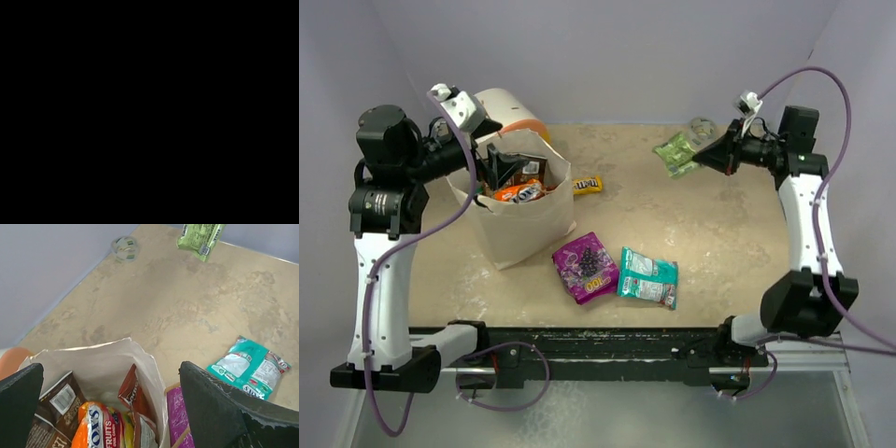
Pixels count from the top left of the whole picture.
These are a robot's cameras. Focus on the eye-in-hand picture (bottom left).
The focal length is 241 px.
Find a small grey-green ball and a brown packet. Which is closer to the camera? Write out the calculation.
Small grey-green ball: at (125, 246), depth ≈ 86.8 cm
Brown packet: at (56, 414), depth ≈ 39.2 cm
Comparison: 39.2 < 86.8
Closer: brown packet
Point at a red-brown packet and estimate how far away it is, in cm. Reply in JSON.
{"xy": [132, 393], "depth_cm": 38.5}
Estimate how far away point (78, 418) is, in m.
0.400
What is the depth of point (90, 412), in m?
0.400
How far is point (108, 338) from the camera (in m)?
0.687
